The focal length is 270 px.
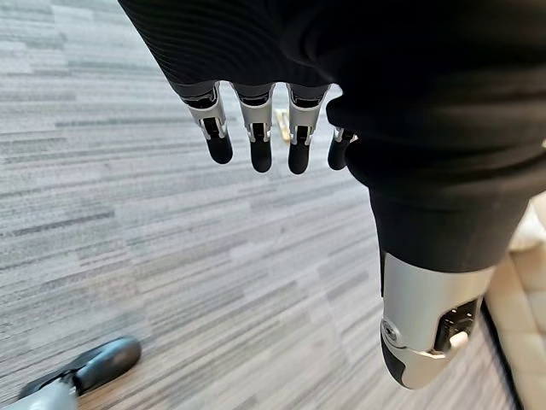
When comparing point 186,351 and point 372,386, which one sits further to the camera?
point 372,386

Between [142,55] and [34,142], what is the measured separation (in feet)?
1.068

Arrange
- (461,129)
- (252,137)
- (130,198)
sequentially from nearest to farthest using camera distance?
(461,129), (252,137), (130,198)

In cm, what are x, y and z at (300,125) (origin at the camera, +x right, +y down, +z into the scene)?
(1.3, -5.5, 15.4)

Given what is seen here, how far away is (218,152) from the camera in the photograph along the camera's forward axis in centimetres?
18.1

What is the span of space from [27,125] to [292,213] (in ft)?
2.085

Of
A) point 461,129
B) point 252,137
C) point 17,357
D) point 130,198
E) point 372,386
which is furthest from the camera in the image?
point 372,386

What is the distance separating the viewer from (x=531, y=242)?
969 mm

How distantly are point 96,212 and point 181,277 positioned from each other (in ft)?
0.713

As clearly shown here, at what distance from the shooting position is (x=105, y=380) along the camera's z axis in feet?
1.557

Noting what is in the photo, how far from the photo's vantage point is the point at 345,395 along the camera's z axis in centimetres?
77.2

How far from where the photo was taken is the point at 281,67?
8.0 centimetres

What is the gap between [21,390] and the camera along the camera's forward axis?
42.5cm

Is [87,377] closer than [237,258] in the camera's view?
Yes

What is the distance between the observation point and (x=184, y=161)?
26.01 inches

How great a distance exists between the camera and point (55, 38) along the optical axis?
22.77 inches

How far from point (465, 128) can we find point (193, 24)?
0.065m

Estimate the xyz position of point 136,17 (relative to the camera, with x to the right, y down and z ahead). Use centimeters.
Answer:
(-3.5, -5.0, 6.6)

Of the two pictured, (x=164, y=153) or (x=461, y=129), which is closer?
(x=461, y=129)

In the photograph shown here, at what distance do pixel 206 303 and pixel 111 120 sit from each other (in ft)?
1.547

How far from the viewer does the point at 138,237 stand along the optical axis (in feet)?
1.866

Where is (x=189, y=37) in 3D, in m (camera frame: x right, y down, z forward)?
(-0.023, -0.048, 0.070)

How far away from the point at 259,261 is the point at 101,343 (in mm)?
375
